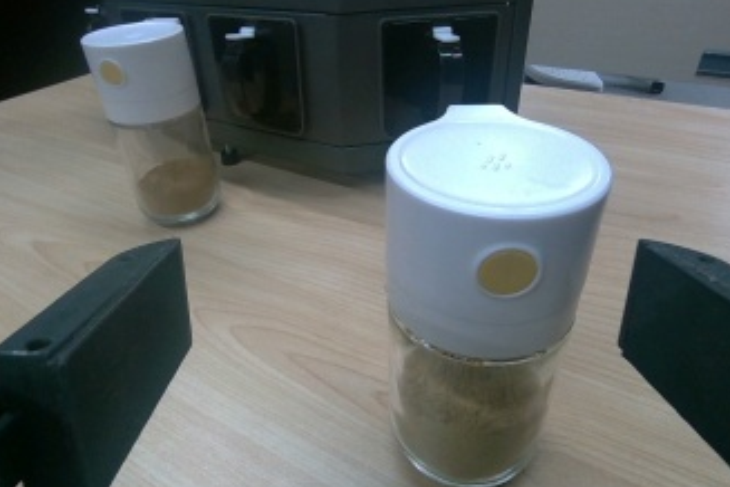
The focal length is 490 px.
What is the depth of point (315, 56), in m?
0.342
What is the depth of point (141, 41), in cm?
29.5
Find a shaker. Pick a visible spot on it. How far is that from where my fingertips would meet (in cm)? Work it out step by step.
Where the fingertips would meet: at (399, 254), depth ≈ 11.2 cm
Shaker: at (498, 186), depth ≈ 12.6 cm
Forward = object depth - fingertip depth = 12.6 - 11.2 = 1.4 cm
Right of the fingertips ≈ 2.7 cm
Down from the fingertips ≈ -1.7 cm
Distance = sqrt(forward^2 + right^2 + down^2) = sqrt(1.4^2 + 2.7^2 + (-1.7)^2) = 3.5 cm
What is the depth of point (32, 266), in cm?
32.9
